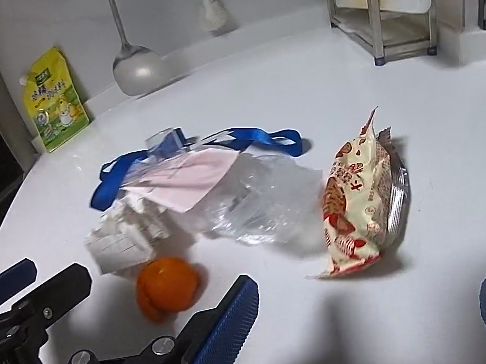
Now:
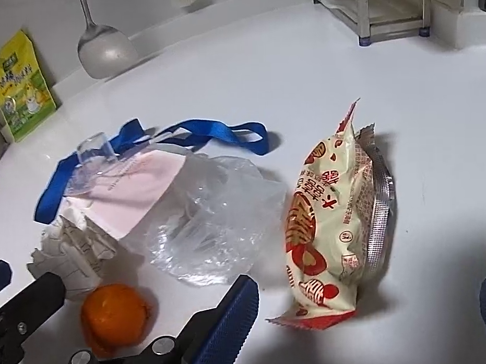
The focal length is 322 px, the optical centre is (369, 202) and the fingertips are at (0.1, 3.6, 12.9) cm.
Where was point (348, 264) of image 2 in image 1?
[372, 230]
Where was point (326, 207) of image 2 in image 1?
[353, 189]
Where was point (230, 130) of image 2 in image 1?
[269, 136]
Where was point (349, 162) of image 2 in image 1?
[371, 156]
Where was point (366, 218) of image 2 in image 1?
[386, 199]
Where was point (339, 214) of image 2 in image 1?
[364, 194]
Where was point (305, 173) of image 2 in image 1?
[337, 164]
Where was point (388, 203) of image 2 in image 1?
[403, 188]
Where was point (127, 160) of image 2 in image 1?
[183, 156]
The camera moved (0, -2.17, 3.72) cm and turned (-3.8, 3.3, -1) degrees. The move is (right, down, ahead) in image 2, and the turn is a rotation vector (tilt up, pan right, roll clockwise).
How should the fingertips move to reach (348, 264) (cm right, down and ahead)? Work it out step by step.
Match in image 1: (372, 230)
Lens distortion: small
Corrected for the turn = (372, 230) rotated by (3.8, -3.3, 1) degrees = (353, 208)
Shift in y = 208 - 264 = -56 px
Pixels from centre = 208 - 202 = 6 px
Depth = (focal length * move down - pixels from centre * move ahead) / shift = (322 * (-2.17) - 6 * 3.72) / (-56) = (-698.74 - 22.32) / (-56) = -721.06 / (-56) = 12.9 cm
Right of the camera = (x - centre x) * depth / focal length = (348 - 369) * 12.9 / 322 = -0.8 cm
Down from the camera = (y - centre y) * depth / focal length = (264 - 202) * 12.9 / 322 = 2.5 cm
Offset = (right, down, depth) - fingertips = (-0.8, 2.5, 12.9) - (0.1, 3.6, 12.9) = (-0.9, -1.1, 0.0) cm
Would the fingertips close on that exact spot? maybe
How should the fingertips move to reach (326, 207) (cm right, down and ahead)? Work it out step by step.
Match in image 1: (353, 189)
Lens distortion: small
Corrected for the turn = (353, 189) rotated by (3.8, -3.3, 1) degrees = (335, 167)
Shift in y = 167 - 207 = -40 px
Pixels from centre = 167 - 202 = -35 px
Depth = (focal length * move down - pixels from centre * move ahead) / shift = (322 * (-2.17) - (-35) * 3.72) / (-40) = (-698.74 - (-130.2)) / (-40) = -568.54 / (-40) = 14.2 cm
Right of the camera = (x - centre x) * depth / focal length = (326 - 369) * 14.2 / 322 = -1.9 cm
Down from the camera = (y - centre y) * depth / focal length = (207 - 202) * 14.2 / 322 = 0.2 cm
Offset = (right, down, depth) - fingertips = (-1.9, 0.2, 14.2) - (0.1, 3.6, 12.9) = (-2.0, -3.4, 1.3) cm
Would the fingertips close on that exact spot? no
